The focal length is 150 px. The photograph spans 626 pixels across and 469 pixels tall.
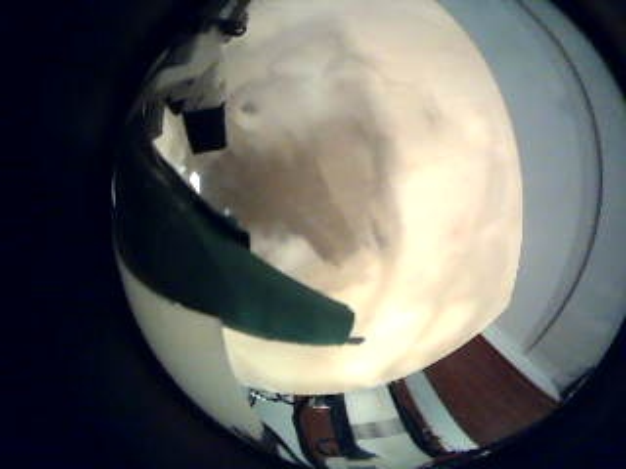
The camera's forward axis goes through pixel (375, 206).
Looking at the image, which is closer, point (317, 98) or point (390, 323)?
point (317, 98)

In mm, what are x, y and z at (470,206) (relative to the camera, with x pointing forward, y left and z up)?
(130, -93, 0)

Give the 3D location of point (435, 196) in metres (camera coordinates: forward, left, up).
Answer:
(0.119, -0.050, 0.009)

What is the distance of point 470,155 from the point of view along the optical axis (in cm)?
12.3

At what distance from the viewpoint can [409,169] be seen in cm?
11.0

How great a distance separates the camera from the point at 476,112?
0.396ft

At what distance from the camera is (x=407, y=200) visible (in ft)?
0.372

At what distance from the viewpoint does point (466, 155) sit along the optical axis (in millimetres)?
122

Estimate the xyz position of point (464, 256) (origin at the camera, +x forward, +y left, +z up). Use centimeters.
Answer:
(13.8, -9.5, -5.4)

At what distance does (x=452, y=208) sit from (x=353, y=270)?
0.337ft

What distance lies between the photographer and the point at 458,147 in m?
0.119

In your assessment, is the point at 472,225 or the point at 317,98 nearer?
the point at 317,98

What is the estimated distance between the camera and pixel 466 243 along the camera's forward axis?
0.445ft

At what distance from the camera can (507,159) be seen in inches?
5.50

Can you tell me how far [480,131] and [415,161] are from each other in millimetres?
91

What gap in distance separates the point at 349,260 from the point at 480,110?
20.2 cm

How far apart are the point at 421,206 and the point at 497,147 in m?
0.126

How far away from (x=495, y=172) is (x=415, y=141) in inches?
4.26

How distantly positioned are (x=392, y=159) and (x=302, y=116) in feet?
0.236

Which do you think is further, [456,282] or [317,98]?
[456,282]

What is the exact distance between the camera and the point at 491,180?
0.134 m
